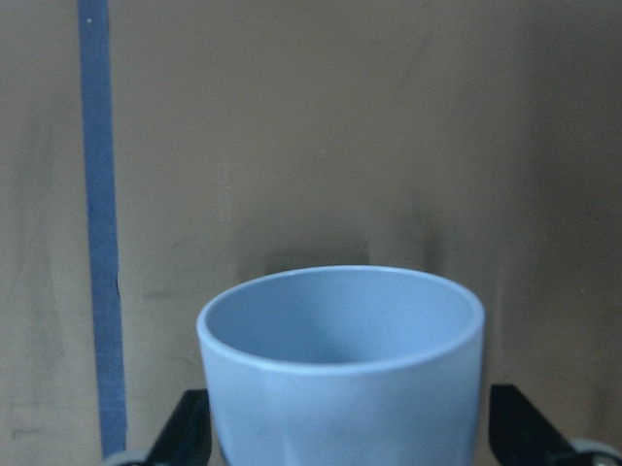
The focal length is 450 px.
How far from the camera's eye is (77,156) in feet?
0.520

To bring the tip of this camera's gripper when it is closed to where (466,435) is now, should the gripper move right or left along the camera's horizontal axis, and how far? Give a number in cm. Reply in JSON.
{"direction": "right", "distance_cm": 3.7}

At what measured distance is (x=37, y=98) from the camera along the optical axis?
0.511 ft

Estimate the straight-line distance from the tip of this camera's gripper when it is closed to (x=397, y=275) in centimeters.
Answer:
4.7

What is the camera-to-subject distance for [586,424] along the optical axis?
0.183 metres

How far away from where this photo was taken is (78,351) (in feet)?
0.543

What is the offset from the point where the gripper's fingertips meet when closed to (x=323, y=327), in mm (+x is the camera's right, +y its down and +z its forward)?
(-8, -24, 4)

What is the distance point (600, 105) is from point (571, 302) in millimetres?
76

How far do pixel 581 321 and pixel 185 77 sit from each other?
0.177m

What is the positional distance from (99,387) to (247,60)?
13.1 cm

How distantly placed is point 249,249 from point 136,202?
4.3 centimetres

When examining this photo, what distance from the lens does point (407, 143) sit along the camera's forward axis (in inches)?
6.55

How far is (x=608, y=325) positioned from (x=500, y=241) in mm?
58

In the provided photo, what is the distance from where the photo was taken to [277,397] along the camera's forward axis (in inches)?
4.68

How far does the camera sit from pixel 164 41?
157 mm

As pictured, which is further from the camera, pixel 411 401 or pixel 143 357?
pixel 143 357

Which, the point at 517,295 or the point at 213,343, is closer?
the point at 213,343

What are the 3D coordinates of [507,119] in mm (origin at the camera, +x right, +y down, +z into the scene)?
(73, -43, 168)

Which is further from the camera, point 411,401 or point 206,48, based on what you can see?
point 206,48

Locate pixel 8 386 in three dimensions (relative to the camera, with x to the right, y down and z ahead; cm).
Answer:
(-11.2, 5.6, 16.5)

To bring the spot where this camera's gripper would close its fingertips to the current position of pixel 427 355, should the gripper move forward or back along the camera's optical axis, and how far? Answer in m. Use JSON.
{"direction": "back", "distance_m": 0.033}

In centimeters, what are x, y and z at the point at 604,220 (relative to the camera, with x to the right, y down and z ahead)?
(11.3, -0.5, 17.5)

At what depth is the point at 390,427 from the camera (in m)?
0.120

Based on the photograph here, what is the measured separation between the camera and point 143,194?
161 millimetres

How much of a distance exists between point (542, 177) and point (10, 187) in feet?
0.638
